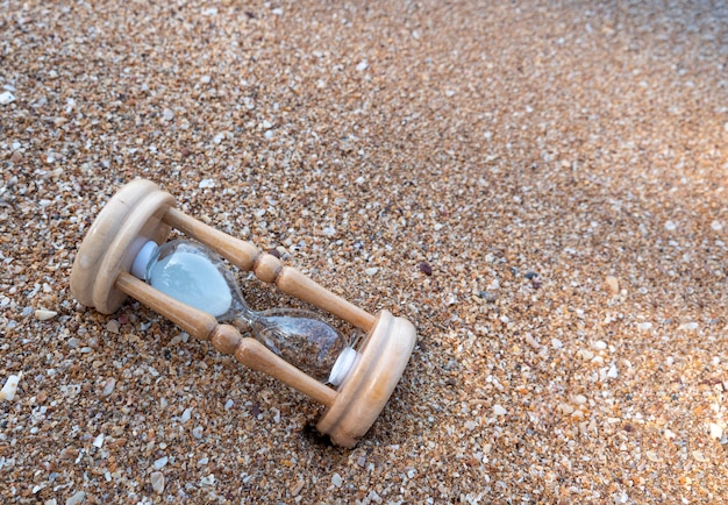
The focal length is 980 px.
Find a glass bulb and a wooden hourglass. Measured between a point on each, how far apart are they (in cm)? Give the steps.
Glass bulb: pixel (232, 307), depth ≈ 25.8 cm
Wooden hourglass: pixel (157, 223), depth ≈ 25.5 cm
Gap across the image ≈ 2.9 cm
Depth gap = 25.8 - 25.5 = 0.3 cm
Total distance = √(gap across the image² + depth gap²) = √(2.9² + 0.3²) = 2.9 cm
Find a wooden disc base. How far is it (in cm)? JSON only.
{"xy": [370, 381], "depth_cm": 24.1}
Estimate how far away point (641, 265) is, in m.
0.303
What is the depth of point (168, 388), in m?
0.258
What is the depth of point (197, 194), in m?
0.292
